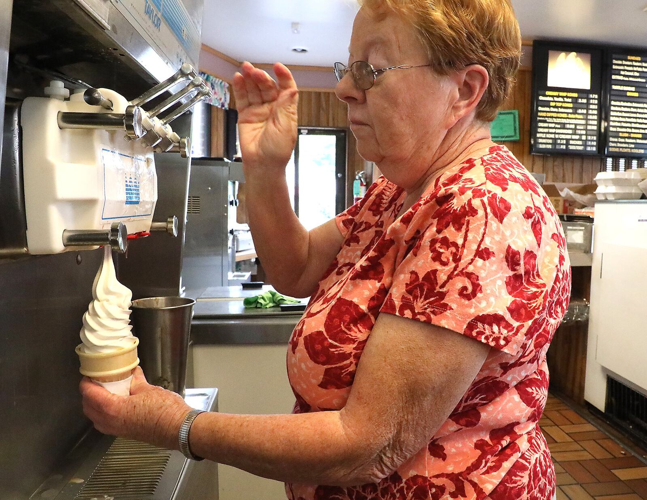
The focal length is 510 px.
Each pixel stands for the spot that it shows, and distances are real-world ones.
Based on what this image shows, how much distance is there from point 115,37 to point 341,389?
1.89 feet

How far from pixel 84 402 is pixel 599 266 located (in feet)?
10.1

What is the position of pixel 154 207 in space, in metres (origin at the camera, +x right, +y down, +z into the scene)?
(-0.33, -0.08, 1.00)

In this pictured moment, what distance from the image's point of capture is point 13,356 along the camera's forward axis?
0.78 meters

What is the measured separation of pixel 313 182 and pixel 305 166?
0.72 feet

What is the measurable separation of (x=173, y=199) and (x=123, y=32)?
622mm

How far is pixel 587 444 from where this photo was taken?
2832 millimetres

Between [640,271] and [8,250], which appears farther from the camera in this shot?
[640,271]

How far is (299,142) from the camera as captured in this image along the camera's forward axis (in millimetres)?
6129

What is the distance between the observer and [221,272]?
2.97 metres

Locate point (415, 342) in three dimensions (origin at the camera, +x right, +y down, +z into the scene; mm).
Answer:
(116, 117, 646)

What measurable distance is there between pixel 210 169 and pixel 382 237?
7.66ft

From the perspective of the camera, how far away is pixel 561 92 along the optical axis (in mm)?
4875

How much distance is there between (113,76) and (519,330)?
798mm

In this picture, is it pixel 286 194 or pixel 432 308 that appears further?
pixel 286 194

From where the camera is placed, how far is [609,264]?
9.78 feet

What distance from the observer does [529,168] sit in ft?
17.0

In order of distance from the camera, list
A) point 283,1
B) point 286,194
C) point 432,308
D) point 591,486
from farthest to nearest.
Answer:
point 283,1 > point 591,486 > point 286,194 > point 432,308

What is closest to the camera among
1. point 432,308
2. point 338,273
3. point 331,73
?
point 432,308

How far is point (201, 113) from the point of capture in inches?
203

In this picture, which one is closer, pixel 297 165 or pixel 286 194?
pixel 286 194

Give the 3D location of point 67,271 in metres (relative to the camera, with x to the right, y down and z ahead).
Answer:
(-0.47, 0.04, 0.94)

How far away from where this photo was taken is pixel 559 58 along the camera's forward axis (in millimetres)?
4797
